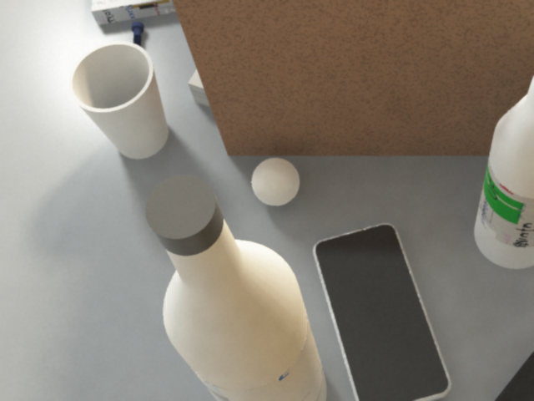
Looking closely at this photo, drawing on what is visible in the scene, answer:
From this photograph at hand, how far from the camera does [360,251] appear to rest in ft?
2.030

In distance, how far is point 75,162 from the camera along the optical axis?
27.92 inches

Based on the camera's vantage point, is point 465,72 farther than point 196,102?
No

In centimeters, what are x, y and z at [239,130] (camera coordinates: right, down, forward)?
(-2.3, -5.8, 65.0)

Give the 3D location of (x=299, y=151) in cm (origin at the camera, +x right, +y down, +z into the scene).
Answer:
(2.8, -4.2, 67.2)

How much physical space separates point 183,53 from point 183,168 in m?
0.130

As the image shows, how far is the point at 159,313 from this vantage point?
2.057 feet

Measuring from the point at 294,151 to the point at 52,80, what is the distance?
26.0 centimetres

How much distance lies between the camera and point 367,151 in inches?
26.08

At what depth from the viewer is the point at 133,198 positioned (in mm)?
682

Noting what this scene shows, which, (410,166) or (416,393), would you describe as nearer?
(416,393)

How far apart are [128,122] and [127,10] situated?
182 mm

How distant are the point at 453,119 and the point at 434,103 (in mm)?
28

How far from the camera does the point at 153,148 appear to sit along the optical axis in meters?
0.691

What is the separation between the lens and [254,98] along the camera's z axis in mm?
608

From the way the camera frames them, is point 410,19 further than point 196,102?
No

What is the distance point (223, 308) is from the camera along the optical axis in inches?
14.74
